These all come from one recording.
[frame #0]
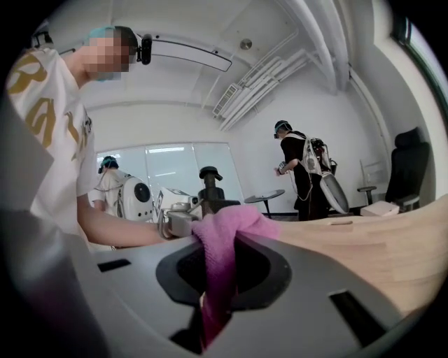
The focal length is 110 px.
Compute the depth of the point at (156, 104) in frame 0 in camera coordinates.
202 centimetres
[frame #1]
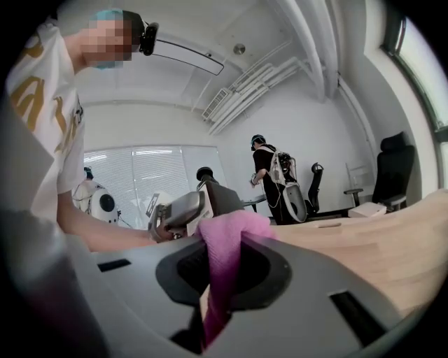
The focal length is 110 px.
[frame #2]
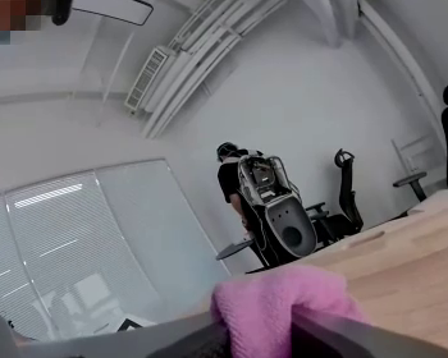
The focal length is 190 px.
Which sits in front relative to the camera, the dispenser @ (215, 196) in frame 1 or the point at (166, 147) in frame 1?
the dispenser @ (215, 196) in frame 1
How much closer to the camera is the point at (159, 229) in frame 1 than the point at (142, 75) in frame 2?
203 centimetres
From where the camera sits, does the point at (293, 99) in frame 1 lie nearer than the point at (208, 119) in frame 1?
yep
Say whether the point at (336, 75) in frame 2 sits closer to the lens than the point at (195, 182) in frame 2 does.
yep
